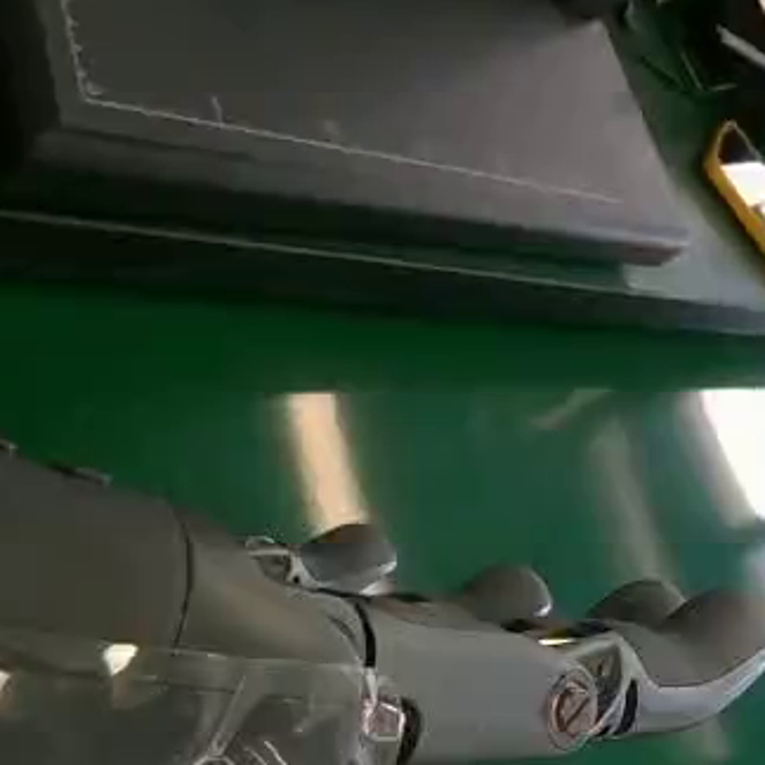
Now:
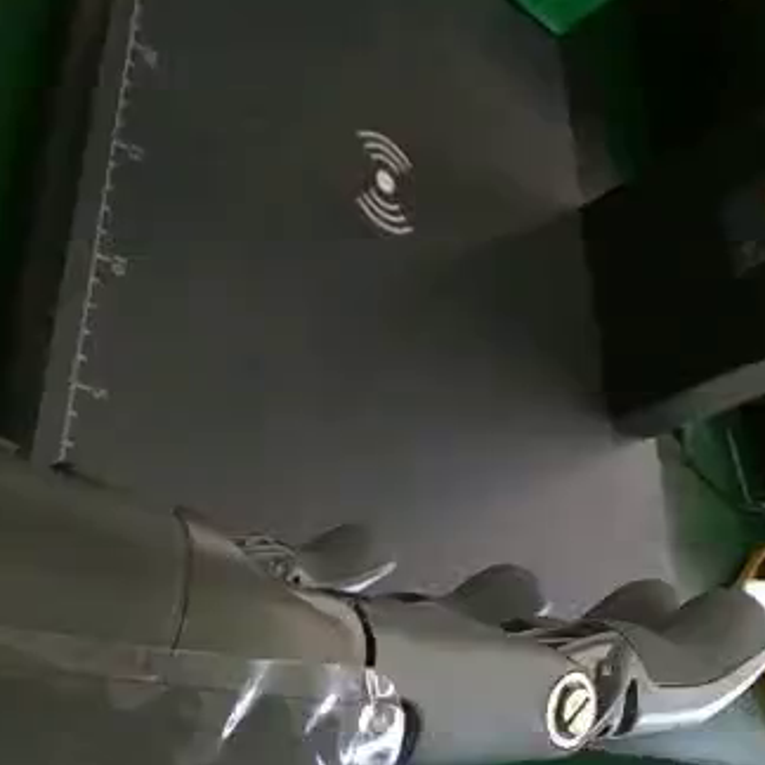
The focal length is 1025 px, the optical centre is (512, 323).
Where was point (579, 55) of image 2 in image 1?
out of view
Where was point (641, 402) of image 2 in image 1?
out of view
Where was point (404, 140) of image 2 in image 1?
out of view
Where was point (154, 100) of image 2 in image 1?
out of view
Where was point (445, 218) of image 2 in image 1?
out of view
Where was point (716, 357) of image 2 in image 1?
out of view
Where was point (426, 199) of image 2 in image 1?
out of view
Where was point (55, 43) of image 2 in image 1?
out of view
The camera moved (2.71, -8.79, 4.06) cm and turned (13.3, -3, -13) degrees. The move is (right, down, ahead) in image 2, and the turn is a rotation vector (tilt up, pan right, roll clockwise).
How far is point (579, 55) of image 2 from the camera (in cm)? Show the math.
Match in image 1: out of view, so can't triangulate
Depth ≈ 83.8 cm
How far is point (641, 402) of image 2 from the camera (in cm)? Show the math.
Match in image 1: out of view, so can't triangulate
Depth ≈ 58.0 cm
